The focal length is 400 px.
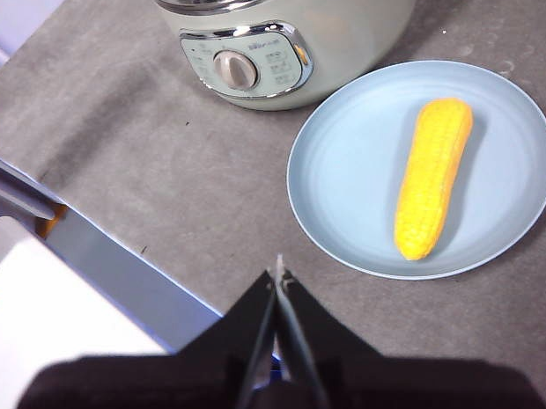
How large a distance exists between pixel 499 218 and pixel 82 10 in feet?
2.434

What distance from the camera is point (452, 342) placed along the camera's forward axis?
0.875 ft

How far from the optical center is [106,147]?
19.58 inches

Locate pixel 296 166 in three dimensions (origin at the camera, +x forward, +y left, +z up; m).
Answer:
(0.357, -0.021, 0.034)

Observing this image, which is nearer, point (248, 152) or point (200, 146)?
point (248, 152)

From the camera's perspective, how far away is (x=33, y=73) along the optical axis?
657 millimetres

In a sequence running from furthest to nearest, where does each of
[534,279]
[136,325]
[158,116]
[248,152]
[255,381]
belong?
[158,116] → [248,152] → [136,325] → [534,279] → [255,381]

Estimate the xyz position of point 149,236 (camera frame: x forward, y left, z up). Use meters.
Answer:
(0.405, 0.125, -0.032)

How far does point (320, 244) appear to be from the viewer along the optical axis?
0.308m

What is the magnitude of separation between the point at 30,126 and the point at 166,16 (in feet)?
1.164

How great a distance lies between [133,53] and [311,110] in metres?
0.321

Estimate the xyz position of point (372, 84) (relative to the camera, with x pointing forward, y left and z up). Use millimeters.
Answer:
(368, -93, 111)

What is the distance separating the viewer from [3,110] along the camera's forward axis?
2.084 feet

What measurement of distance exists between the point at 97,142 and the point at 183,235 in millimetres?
212

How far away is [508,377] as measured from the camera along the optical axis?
5.5cm

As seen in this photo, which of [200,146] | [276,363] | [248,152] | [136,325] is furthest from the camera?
[200,146]

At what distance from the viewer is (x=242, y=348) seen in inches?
3.20

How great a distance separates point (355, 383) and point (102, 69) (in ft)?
2.084

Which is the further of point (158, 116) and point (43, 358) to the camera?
point (158, 116)

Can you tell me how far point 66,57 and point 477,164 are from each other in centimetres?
62.9

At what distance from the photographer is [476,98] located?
1.098 feet

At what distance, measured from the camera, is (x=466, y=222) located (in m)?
0.297

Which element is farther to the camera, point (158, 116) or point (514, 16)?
point (158, 116)
